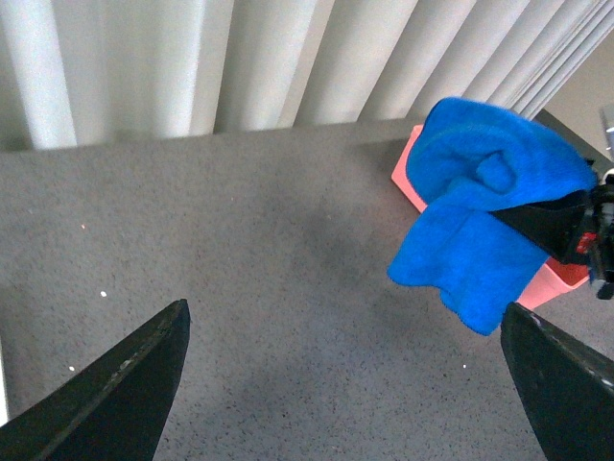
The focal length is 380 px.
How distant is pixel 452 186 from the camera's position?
279 mm

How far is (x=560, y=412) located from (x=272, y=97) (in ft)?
1.941

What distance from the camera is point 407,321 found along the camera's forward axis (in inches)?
18.77

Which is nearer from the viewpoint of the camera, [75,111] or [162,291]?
[162,291]

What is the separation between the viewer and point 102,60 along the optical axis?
43.8 cm

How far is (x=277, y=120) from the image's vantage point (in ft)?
2.128

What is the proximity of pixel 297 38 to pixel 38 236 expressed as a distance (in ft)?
1.334

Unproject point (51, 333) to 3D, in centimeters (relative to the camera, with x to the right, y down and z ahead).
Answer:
(-23.1, 8.8, 34.3)

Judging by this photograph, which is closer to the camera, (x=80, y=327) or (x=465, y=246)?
(x=465, y=246)

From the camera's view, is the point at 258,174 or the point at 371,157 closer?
the point at 258,174

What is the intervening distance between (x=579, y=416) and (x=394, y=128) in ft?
2.543

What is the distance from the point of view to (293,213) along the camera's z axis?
54.1 cm

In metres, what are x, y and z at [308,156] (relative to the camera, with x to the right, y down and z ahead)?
(0.003, -0.134, 0.642)

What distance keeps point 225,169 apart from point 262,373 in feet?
0.993

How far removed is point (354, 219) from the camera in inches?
22.53

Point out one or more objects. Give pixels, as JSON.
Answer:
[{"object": "pink bin", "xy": [402, 177]}]

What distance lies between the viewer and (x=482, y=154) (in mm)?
258

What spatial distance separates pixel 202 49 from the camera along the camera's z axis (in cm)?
47.5
